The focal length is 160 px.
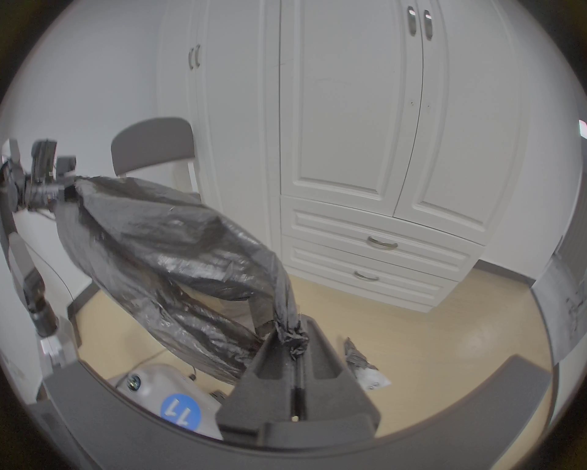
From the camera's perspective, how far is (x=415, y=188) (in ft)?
1.252

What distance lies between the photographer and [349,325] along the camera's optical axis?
1.987 feet

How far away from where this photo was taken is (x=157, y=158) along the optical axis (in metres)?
0.501

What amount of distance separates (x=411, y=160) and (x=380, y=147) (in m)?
0.096

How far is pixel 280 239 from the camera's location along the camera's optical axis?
710 millimetres

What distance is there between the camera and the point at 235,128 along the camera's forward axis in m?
0.497

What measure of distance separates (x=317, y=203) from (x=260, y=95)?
416mm

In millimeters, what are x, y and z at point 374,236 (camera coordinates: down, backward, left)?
(2, -515, -286)

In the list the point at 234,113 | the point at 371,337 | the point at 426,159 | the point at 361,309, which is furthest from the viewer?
the point at 361,309

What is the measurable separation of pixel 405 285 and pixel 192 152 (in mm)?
1100

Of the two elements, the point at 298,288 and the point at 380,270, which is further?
the point at 298,288

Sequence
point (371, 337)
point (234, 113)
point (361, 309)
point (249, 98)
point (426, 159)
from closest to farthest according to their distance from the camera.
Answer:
point (426, 159) < point (249, 98) < point (234, 113) < point (371, 337) < point (361, 309)

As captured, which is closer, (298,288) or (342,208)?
(342,208)

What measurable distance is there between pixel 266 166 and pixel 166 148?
463 millimetres

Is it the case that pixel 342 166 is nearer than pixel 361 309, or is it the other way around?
pixel 342 166

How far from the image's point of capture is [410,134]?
1.031ft

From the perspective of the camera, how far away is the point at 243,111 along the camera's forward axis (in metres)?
0.450

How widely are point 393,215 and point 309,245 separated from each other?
0.346 metres

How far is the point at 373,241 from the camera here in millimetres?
514

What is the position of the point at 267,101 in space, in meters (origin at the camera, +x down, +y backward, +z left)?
(-0.429, -0.406, 0.083)

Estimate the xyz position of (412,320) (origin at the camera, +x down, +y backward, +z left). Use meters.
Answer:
(0.408, -0.588, -0.575)

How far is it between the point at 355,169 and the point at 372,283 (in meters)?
0.486

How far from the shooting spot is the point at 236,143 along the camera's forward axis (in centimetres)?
53.1
